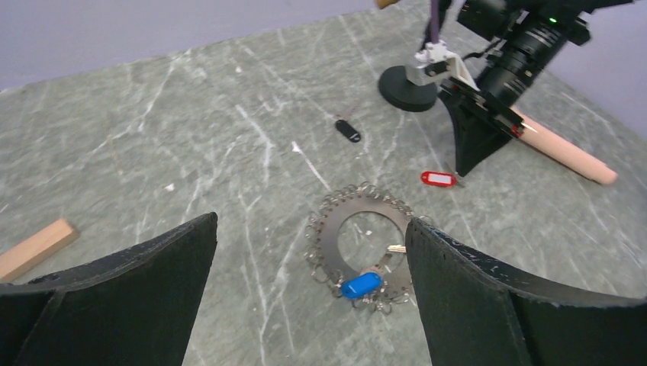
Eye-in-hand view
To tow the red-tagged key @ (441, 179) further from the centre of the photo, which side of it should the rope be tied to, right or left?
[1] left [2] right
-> [2] right
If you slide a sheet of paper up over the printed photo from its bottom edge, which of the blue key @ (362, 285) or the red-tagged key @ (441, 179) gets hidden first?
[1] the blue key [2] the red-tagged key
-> [1] the blue key
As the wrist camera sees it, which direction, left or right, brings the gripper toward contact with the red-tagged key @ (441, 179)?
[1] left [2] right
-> [2] right
